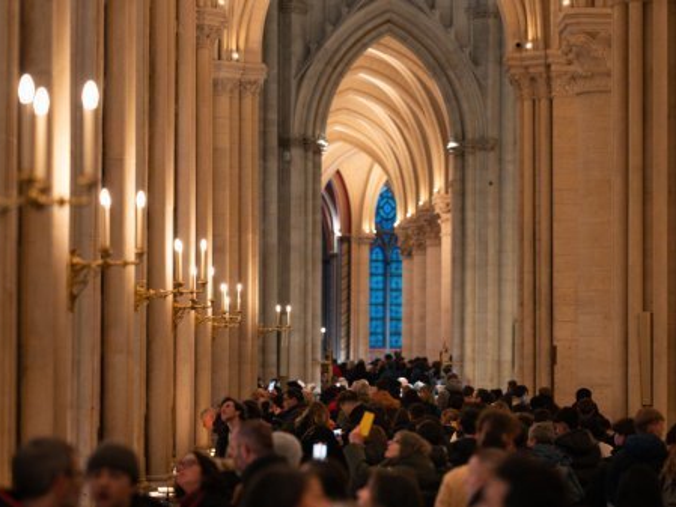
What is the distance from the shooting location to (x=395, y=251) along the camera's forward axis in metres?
79.9

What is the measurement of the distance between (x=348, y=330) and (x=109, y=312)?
58587 millimetres

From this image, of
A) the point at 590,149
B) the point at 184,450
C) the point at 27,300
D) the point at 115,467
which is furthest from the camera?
the point at 590,149

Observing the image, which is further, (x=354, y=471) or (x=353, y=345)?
(x=353, y=345)

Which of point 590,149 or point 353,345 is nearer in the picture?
point 590,149

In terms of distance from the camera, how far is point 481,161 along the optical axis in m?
48.7

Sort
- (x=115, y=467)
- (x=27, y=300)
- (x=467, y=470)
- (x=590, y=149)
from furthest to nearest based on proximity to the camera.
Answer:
(x=590, y=149), (x=27, y=300), (x=467, y=470), (x=115, y=467)

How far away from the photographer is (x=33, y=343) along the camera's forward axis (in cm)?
1142

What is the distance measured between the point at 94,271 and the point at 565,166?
1827 cm

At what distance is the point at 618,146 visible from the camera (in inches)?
802

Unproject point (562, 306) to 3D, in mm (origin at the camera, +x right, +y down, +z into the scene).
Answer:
(4178, 981, 31427)

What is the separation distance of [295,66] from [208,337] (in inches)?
874

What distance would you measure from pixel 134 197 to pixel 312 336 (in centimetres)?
3024

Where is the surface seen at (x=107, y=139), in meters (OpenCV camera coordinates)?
(-2.22, -1.10, 16.23)

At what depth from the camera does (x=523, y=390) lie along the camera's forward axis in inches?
1030

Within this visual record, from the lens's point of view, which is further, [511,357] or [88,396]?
[511,357]

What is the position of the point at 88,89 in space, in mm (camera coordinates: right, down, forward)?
(-1474, -968, 9951)

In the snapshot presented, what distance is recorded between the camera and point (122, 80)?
16310 mm

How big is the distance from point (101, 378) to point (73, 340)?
5.66 ft

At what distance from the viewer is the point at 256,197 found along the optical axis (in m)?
37.1

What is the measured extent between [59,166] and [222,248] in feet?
61.4

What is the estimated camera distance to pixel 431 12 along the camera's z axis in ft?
158

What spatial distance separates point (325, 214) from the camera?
79374 millimetres
